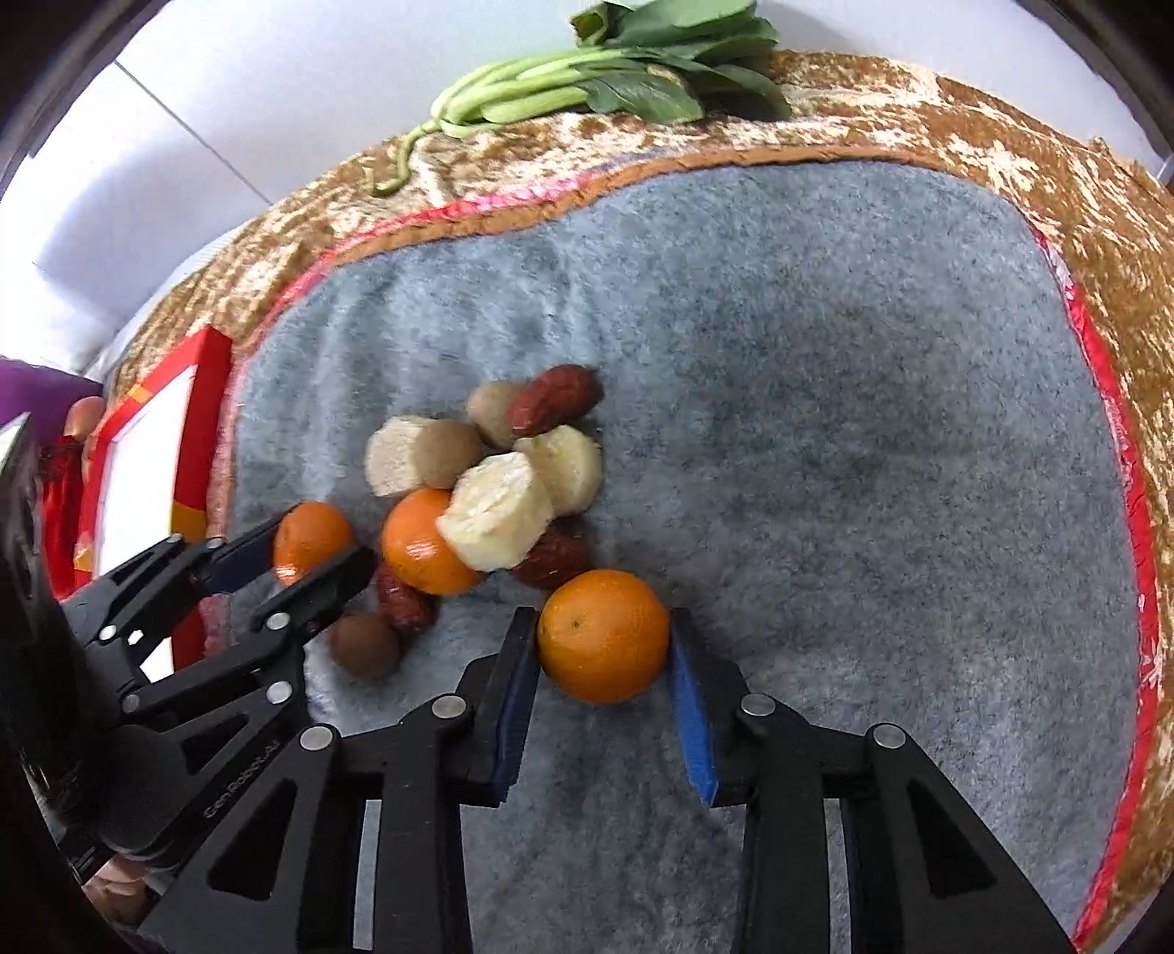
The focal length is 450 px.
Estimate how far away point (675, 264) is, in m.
0.13
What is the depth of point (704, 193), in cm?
12.7
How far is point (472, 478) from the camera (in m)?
0.12
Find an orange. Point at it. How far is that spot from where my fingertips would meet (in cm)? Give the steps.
Where the fingertips would meet: pixel (601, 630), depth ≈ 12.9 cm
Orange: pixel (605, 624), depth ≈ 10.2 cm
Forward = object depth − fingertip depth = 10.2 − 12.9 = -2.7 cm
Right of the fingertips ≈ 0.1 cm
Down from the fingertips ≈ -0.9 cm
Total distance = √(forward² + right² + down²) = √((-2.7)² + 0.1² + (-0.9)²) = 2.8 cm
